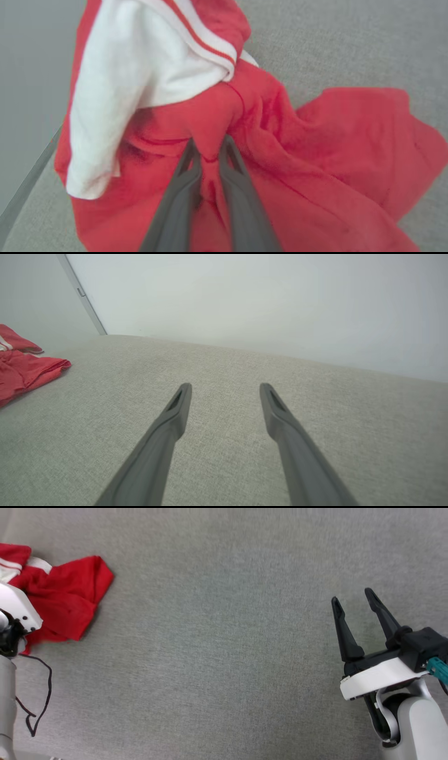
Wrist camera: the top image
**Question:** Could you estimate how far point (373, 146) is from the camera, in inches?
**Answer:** 5.2

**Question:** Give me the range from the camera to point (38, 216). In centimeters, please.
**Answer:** 18.1

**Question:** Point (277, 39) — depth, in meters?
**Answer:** 0.198

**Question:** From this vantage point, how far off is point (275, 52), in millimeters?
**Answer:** 194

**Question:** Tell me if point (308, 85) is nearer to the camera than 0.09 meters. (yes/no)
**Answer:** No

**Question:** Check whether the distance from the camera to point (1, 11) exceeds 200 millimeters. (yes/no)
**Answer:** Yes

